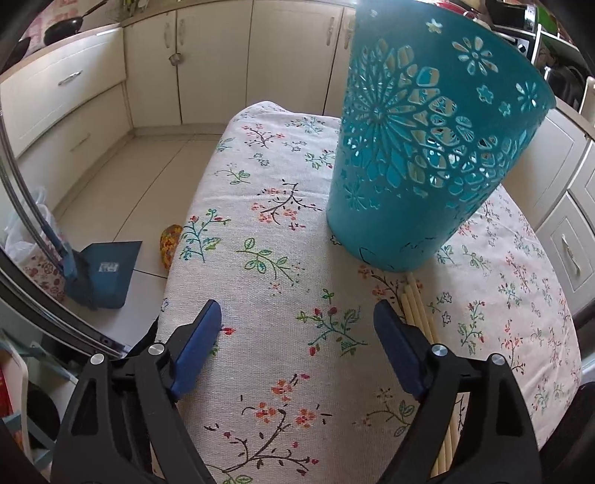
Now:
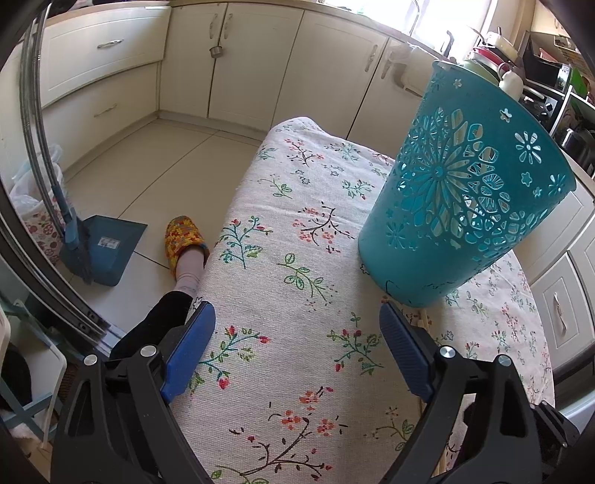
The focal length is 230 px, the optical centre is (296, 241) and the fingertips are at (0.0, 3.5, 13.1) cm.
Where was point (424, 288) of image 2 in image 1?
[402, 250]
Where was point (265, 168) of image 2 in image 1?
[222, 159]
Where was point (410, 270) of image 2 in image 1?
[380, 231]
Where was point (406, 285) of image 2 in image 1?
[381, 249]
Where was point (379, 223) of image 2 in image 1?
[339, 188]
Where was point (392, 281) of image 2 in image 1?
[365, 248]
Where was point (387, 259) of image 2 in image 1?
[353, 224]
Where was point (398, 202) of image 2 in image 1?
[348, 159]
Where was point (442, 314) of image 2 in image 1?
[434, 274]
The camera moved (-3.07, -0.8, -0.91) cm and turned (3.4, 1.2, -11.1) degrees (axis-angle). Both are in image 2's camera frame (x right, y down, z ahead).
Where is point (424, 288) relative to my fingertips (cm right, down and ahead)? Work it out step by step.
In image 1: (402, 250)
Lens distortion: too large to triangulate
Depth by eye ≈ 14.4 cm
Right of the camera ≈ 9.2 cm
Down from the camera ≈ 3.4 cm
From the fingertips = (right, down, depth) - fingertips = (9.2, 3.4, 14.4) - (0.0, 3.5, 13.1) = (9.2, -0.1, 1.3) cm
Between the fingers? no
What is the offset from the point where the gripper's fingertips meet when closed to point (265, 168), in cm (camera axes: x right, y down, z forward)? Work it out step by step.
In image 1: (222, 159)
Lens distortion: too large to triangulate
Depth by eye ≈ 22.1 cm
Right of the camera ≈ -3.1 cm
Down from the camera ≈ -7.4 cm
From the fingertips = (right, down, depth) - fingertips = (-3.1, -7.4, 22.1) - (0.0, 3.5, 13.1) = (-3.1, -10.9, 9.0) cm
Between the fingers? no
